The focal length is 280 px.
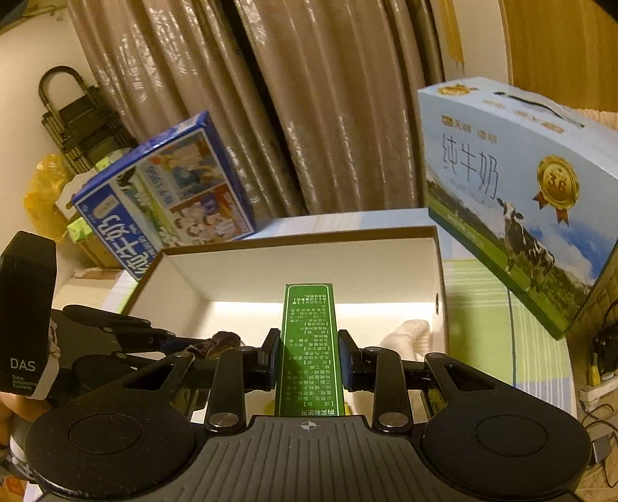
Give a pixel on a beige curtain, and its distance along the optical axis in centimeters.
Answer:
[309,97], 116.3 centimeters

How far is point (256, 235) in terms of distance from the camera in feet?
1.702

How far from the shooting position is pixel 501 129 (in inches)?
7.94

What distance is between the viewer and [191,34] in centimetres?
95.3

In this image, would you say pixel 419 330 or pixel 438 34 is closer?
pixel 419 330

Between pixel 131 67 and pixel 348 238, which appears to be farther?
pixel 131 67

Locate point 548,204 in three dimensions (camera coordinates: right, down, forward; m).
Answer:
(0.213, -0.056, 0.187)

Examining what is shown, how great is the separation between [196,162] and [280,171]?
1.080m

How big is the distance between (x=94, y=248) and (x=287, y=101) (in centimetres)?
114.9

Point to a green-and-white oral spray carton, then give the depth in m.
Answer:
(309, 336), 0.129 m

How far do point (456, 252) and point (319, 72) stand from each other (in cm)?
106.4

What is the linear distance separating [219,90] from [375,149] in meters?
0.812

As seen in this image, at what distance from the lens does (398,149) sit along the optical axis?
1.191 m

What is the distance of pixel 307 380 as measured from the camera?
0.373 feet

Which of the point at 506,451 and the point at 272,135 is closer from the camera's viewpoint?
the point at 506,451

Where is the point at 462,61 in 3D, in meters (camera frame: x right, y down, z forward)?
(0.365, -0.492, 0.487)

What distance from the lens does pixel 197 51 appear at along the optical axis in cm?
104.5

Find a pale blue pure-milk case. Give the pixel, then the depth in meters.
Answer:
(514, 193), 0.227 meters

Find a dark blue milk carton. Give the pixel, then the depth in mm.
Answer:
(166,193), 422 mm

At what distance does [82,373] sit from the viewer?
11.9 centimetres

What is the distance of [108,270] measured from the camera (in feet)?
3.900
